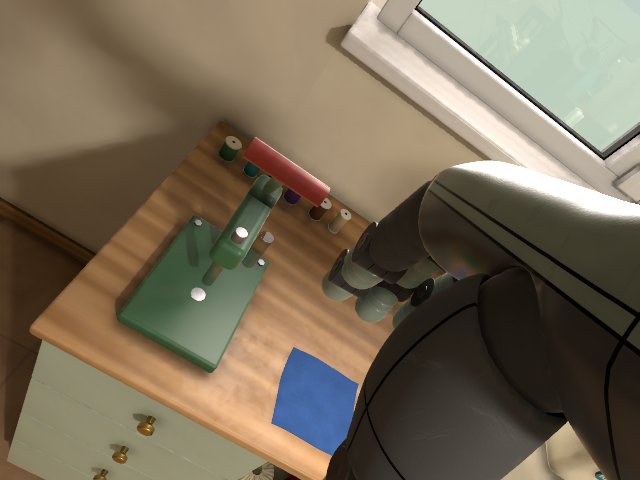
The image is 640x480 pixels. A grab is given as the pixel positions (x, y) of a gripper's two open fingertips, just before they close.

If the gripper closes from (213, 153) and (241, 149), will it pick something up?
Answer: Yes

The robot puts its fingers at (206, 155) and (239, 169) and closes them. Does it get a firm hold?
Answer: No

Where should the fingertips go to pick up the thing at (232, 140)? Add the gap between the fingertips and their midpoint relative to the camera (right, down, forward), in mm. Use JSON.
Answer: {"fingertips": [[215, 145], [239, 159]], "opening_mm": 56, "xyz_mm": [-193, -184, 983]}

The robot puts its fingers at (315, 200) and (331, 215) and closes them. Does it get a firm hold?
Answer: No

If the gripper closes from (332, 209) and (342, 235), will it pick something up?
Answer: No

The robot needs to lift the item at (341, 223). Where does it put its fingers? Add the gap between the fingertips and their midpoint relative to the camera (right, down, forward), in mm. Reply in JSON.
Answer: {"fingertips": [[330, 215], [346, 229]], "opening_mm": 47, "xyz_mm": [40, -38, 1024]}

